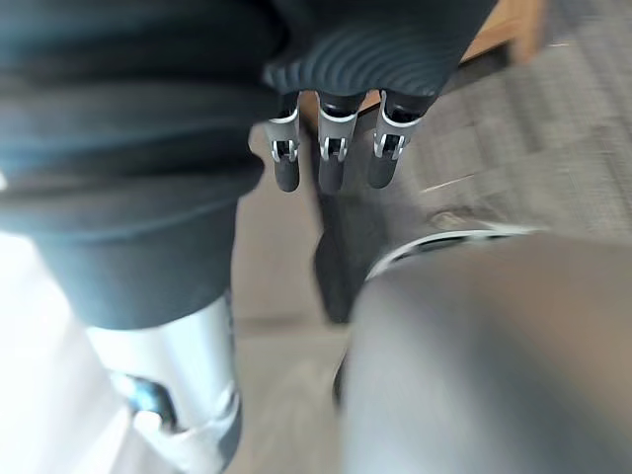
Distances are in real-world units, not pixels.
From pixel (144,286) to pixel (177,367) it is four centimetres.
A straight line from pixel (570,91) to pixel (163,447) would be one hundred centimetres long.
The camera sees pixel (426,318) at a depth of sixteen centimetres.
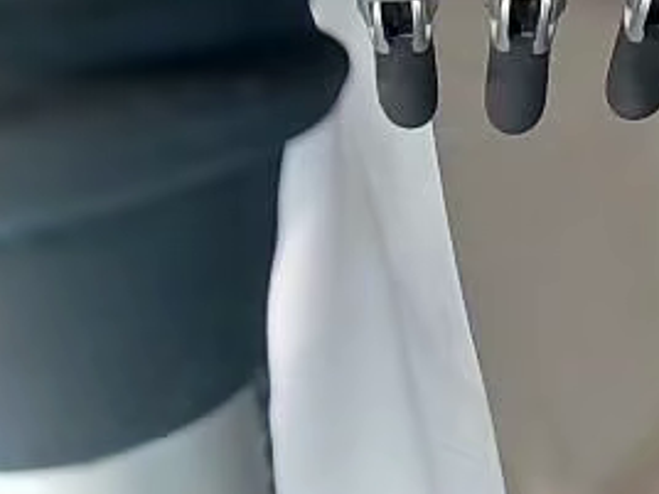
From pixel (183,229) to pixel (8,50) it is two centimetres.
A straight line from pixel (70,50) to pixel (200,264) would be two centimetres long.
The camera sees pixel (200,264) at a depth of seven centimetres.
